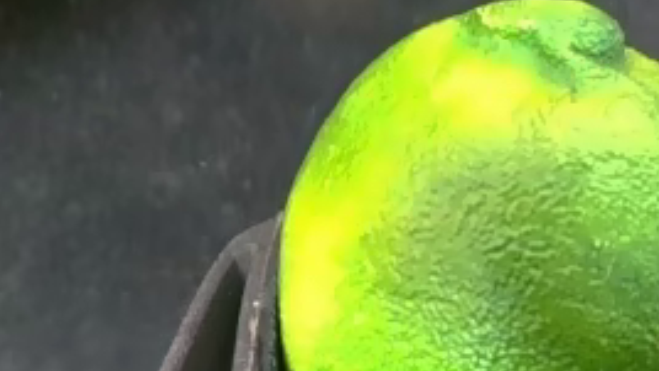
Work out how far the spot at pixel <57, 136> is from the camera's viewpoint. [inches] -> The spot at pixel <57, 136> sits about 5.4 in away.
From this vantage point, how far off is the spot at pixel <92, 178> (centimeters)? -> It's 13.9 cm away.
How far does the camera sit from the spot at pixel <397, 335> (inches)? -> I'd say 2.9 in.
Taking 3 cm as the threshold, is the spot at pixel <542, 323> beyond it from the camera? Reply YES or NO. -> YES
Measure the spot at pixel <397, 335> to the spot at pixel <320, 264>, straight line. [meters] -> Straight line: 0.011 m.
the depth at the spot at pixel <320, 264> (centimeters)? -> About 8.0 cm from the camera.
